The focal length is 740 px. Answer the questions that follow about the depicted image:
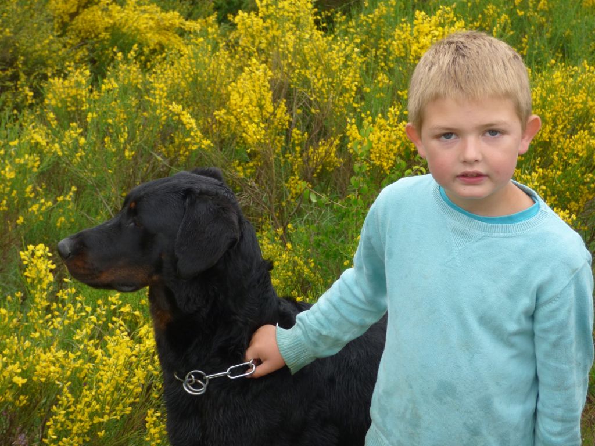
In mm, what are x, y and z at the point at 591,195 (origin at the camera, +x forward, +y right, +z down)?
(4566, 1817, -171)

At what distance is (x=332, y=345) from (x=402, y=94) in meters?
3.07

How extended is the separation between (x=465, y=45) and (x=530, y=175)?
281cm

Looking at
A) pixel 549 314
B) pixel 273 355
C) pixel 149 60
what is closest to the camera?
pixel 549 314

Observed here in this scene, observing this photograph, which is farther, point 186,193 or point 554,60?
point 554,60

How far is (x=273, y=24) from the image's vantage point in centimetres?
566

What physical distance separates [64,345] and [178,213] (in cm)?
128

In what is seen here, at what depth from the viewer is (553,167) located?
4.63 metres

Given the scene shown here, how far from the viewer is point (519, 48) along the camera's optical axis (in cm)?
656

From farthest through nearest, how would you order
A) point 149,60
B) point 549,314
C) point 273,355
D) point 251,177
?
point 149,60
point 251,177
point 273,355
point 549,314

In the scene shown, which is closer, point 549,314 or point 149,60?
point 549,314

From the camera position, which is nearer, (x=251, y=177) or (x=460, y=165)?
(x=460, y=165)

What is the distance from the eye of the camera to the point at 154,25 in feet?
24.5

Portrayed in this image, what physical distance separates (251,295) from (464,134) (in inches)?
40.8

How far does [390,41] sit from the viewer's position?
238 inches

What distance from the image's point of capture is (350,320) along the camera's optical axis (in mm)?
2322

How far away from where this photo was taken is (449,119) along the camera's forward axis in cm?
188

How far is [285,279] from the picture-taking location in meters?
3.98

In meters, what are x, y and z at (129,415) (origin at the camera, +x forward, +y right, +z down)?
(3.10, -0.71, 0.81)

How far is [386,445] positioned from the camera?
2203 mm

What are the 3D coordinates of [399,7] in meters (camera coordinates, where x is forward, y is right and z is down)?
(7.07, 0.98, -2.06)

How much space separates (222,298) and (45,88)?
4.04m

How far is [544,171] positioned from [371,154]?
110 centimetres
